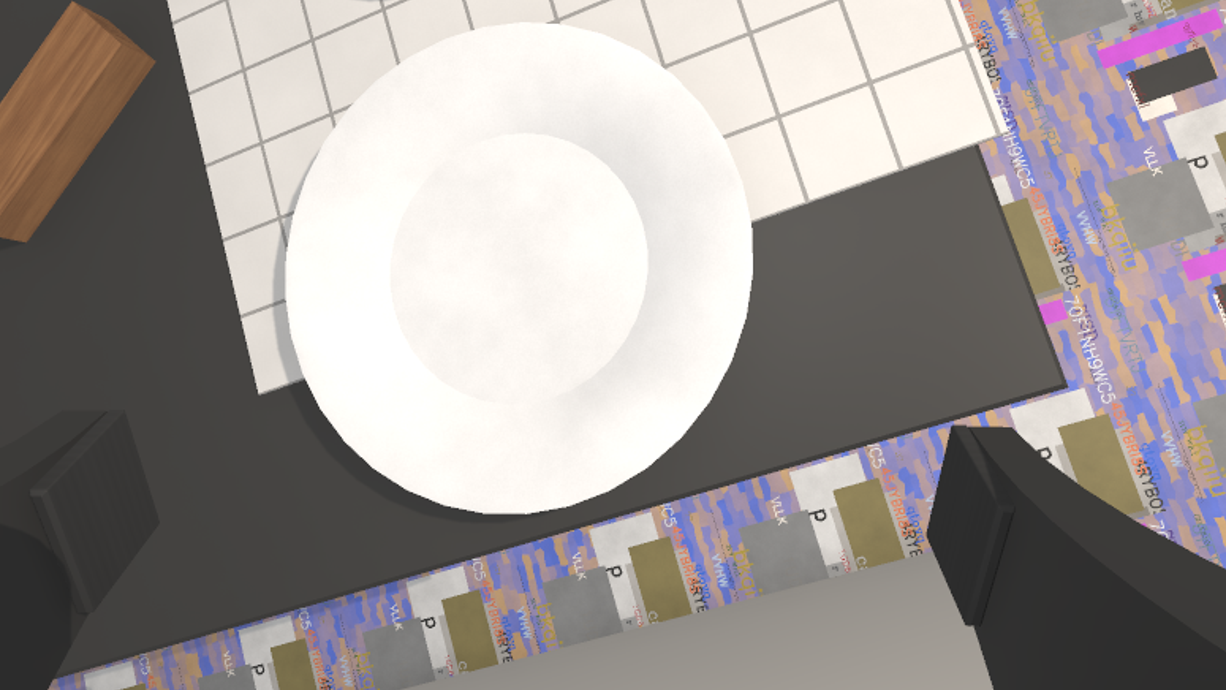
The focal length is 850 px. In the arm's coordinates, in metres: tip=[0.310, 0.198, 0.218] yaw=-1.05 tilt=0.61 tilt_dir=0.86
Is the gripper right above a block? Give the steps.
Block: at (51, 122)
Spot straight below the gripper: (742, 425)
Gap right in the image ≈ -0.308 m
Gap up in the image ≈ 0.130 m
Image right, in the arm's axes = (cos(yaw), sin(yaw)) = (cos(-1.05), sin(-1.05)) = (0.498, -0.867)
Image up, in the arm's axes = (-sin(yaw), cos(yaw)) = (0.867, 0.498)
Move = gap right * image right + gap up * image up = -0.308 * (0.498, -0.867) + 0.130 * (0.867, 0.498) = (-0.041, 0.332) m
New position = tip + move = (0.310, 0.198) + (-0.041, 0.332) = (0.269, 0.530) m
Length of the move = sqrt((-0.041)^2 + 0.332^2) = 0.335 m
Lined up (within 0.02 m)? 0.335 >= 0.02, so no
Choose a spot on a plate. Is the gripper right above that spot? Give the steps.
Plate: at (519, 268)
Spot straight below the gripper: (742, 425)
Gap right in the image ≈ -0.090 m
Gap up in the image ≈ 0.061 m
Image right, in the arm's axes = (cos(yaw), sin(yaw)) = (cos(-1.05), sin(-1.05)) = (0.498, -0.867)
Image up, in the arm's axes = (-sin(yaw), cos(yaw)) = (0.867, 0.498)
Move = gap right * image right + gap up * image up = -0.090 * (0.498, -0.867) + 0.061 * (0.867, 0.498) = (0.008, 0.108) m
New position = tip + move = (0.310, 0.198) + (0.008, 0.108) = (0.318, 0.306) m
Length of the move = sqrt(0.008^2 + 0.108^2) = 0.108 m
Lined up (within 0.02 m)? 0.108 >= 0.02, so no
